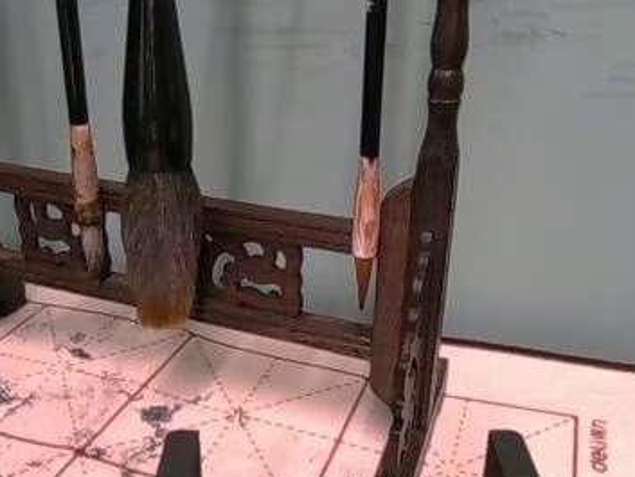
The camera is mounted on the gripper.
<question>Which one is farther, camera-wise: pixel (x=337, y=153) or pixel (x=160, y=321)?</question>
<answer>pixel (x=337, y=153)</answer>
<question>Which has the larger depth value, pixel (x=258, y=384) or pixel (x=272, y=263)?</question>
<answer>pixel (x=258, y=384)</answer>
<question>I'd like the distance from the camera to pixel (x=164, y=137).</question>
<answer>25.8 centimeters</answer>
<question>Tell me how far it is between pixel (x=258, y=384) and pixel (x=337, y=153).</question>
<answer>12.8 centimeters</answer>
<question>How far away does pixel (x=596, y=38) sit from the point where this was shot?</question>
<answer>32.2 centimeters</answer>
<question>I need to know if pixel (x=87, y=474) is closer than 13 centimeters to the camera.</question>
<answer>no</answer>
